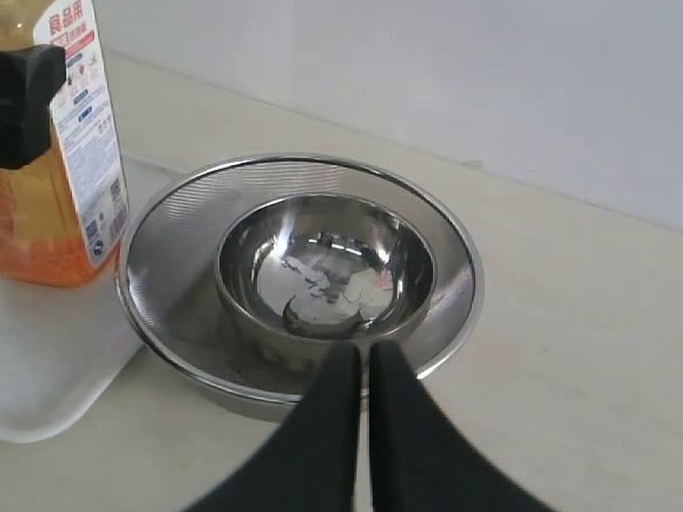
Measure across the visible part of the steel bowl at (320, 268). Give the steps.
Physical size ≈ 14.5 cm
Edge pixels: (223, 302), (430, 252)
Size in the image = √((430 − 223)² + (302 − 252)²) = 213 px
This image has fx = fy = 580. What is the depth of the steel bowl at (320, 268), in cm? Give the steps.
Depth = focal length × physical size / size in the image = 580 × 14.5 / 213 = 39.5 cm
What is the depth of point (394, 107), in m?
0.603
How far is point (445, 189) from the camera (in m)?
0.588
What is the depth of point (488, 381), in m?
0.406
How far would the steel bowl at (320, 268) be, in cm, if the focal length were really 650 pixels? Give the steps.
Depth = focal length × physical size / size in the image = 650 × 14.5 / 213 = 44.2 cm
